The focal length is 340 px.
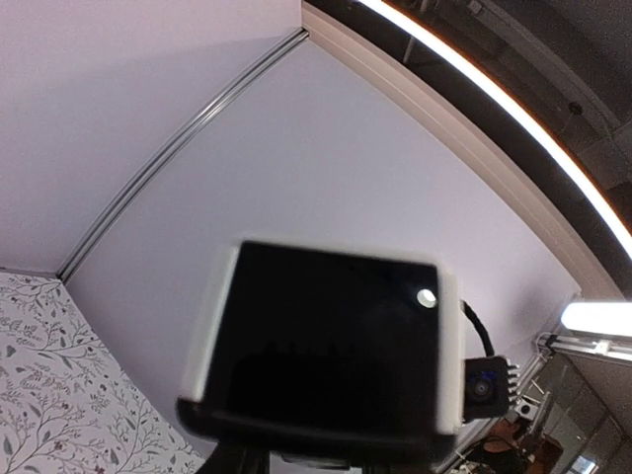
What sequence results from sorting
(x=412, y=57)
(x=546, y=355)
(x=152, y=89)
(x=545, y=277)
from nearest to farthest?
(x=152, y=89) < (x=546, y=355) < (x=545, y=277) < (x=412, y=57)

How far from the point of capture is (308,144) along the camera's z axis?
30.98 inches

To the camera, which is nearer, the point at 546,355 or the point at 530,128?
the point at 546,355

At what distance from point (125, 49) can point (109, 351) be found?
68.7 cm

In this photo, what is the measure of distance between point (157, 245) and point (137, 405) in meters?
0.37

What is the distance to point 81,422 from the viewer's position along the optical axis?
0.41 metres

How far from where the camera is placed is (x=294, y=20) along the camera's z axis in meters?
0.77

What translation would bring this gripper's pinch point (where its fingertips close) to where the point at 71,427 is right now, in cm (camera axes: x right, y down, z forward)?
(-39.2, 26.2, 29.1)

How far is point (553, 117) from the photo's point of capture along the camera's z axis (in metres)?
1.95

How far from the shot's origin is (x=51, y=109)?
422mm

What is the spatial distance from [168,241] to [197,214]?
0.10 m

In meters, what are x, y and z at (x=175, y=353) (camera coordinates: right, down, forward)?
(-0.322, 0.280, 0.707)

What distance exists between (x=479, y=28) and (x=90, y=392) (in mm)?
2762

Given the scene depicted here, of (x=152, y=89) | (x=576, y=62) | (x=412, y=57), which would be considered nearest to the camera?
(x=152, y=89)

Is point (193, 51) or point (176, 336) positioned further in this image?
point (176, 336)

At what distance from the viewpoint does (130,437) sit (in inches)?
18.91

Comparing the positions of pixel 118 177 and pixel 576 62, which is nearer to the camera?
pixel 118 177

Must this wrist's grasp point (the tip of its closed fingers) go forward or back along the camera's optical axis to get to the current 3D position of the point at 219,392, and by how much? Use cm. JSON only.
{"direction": "back", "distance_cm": 3.6}

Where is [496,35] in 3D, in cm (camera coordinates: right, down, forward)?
(127.0, -137.6, 183.3)

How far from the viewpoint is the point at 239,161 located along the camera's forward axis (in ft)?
2.57

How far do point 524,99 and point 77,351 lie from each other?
2.83 m

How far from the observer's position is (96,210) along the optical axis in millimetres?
710

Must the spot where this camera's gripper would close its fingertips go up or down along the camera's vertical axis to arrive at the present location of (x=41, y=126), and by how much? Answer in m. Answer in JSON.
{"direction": "up", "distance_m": 0.232}

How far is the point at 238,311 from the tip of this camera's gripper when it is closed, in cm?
5.0

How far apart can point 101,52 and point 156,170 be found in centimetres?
37.5

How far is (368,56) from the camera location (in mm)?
2346

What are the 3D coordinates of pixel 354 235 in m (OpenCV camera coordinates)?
(0.090, 0.006, 0.749)
